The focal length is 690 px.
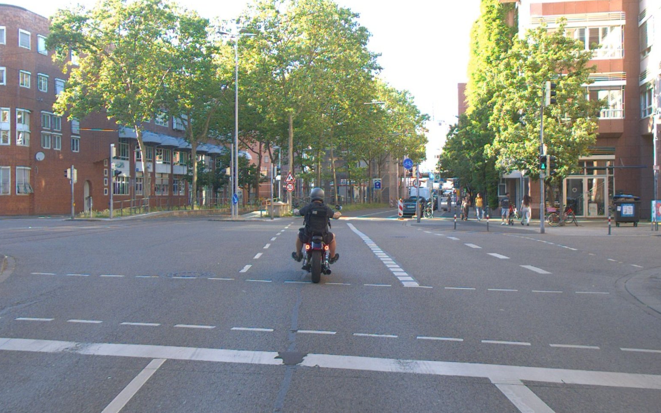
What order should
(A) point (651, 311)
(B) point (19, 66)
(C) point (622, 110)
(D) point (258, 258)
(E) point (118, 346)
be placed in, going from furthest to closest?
(B) point (19, 66)
(C) point (622, 110)
(D) point (258, 258)
(A) point (651, 311)
(E) point (118, 346)

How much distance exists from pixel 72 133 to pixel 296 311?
65473 millimetres

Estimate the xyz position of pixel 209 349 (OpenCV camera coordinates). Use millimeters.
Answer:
(-1202, 1349, 6868)

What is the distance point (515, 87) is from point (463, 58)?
3729 cm

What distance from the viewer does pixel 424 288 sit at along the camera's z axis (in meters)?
11.3

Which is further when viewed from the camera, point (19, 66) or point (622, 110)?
point (19, 66)

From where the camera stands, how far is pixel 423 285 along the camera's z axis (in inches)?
457

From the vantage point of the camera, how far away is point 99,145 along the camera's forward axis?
73.1 meters

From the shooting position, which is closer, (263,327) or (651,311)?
(263,327)

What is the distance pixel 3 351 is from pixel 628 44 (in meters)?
43.4

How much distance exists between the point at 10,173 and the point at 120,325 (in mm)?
58278

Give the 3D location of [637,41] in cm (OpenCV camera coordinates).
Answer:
(1919, -982, 4250)

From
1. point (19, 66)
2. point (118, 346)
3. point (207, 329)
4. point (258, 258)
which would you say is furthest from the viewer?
point (19, 66)

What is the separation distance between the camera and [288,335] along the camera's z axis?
24.9 feet

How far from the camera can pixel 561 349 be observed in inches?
278

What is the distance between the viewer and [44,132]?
64.0 m

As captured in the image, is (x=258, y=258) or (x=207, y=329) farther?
(x=258, y=258)

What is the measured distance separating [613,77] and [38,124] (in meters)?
49.1

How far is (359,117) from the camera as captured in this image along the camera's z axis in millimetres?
78375

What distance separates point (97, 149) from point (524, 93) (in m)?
50.0

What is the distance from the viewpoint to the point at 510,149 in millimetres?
34779

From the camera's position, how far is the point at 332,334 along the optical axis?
757 cm

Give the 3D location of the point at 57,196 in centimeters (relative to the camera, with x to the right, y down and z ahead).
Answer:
(-2621, -96, 6623)
